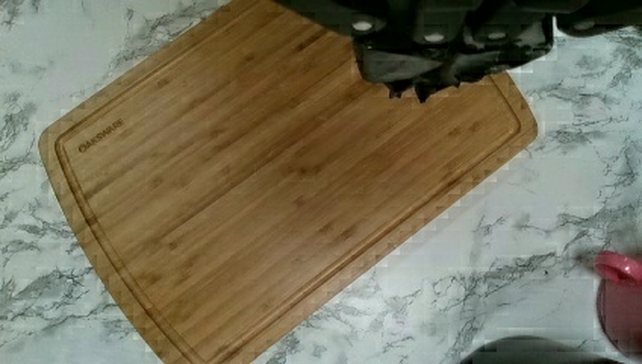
As far as I can tell, pixel (x=430, y=298) is 0.43 m from the camera.
Measured from the camera, pixel (x=323, y=128) is 0.45 m away.
The picture puts pixel (x=70, y=260) at a depth of 0.44 m.
The distance from the camera to pixel (x=523, y=302) is 0.43 m.
Measured from the camera, pixel (x=103, y=270) is 0.43 m away.
